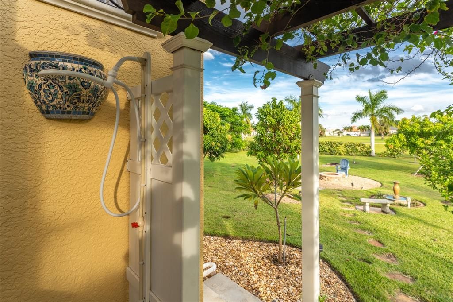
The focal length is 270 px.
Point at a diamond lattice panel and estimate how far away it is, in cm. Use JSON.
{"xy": [162, 129], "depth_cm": 160.8}
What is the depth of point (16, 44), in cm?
148.5
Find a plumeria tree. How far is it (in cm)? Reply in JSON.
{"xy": [269, 185], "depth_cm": 348.8}
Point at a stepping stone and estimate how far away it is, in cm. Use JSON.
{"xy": [399, 277], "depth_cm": 405.1}
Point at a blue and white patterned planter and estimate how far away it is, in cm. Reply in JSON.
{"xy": [63, 87], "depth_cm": 150.5}
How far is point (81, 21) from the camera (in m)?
1.659
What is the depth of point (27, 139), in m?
1.525
